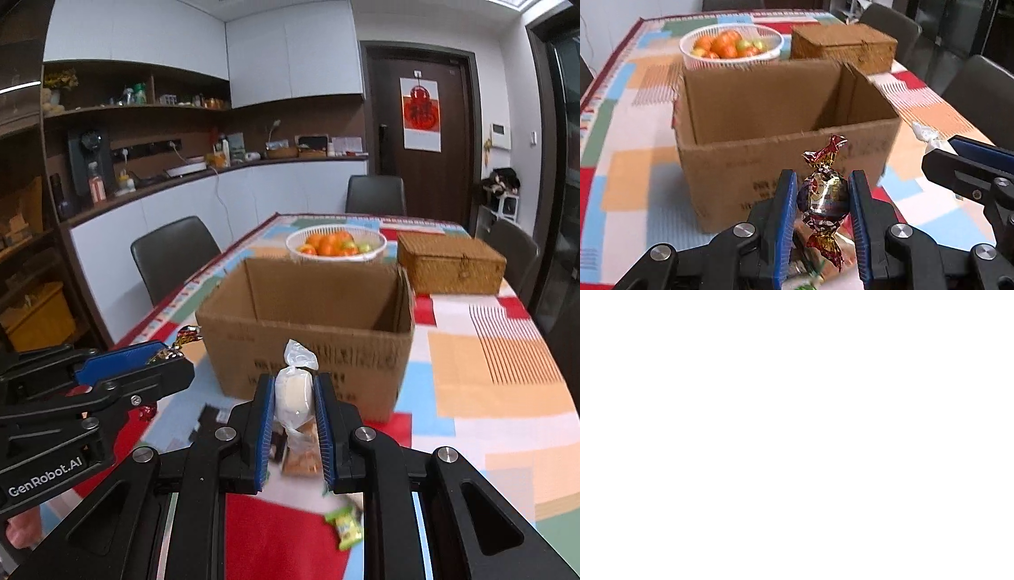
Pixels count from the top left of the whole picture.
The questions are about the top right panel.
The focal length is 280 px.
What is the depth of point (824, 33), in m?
0.674
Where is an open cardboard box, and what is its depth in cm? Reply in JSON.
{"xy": [780, 144], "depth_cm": 24.4}
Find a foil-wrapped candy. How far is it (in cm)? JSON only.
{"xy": [824, 199], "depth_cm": 10.9}
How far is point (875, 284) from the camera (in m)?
0.064
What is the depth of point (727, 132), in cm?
38.8
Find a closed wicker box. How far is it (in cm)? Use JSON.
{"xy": [844, 49], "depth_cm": 63.1}
